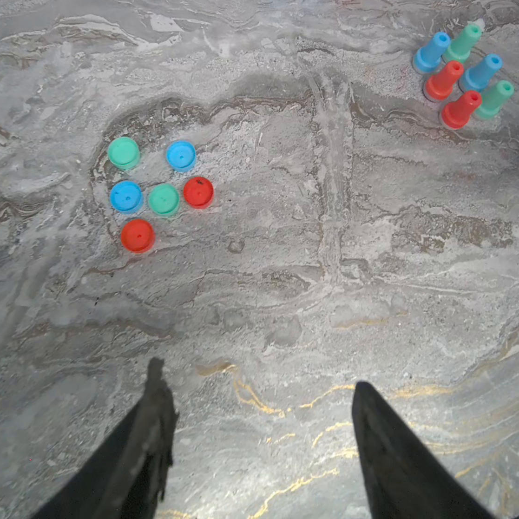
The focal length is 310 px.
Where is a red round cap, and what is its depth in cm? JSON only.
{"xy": [137, 233], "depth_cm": 25.7}
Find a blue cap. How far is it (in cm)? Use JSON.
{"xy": [125, 196], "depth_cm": 26.6}
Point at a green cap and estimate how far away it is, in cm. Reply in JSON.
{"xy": [122, 148], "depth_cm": 27.9}
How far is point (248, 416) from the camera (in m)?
0.235
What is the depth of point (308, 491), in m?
0.226
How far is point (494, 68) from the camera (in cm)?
30.0
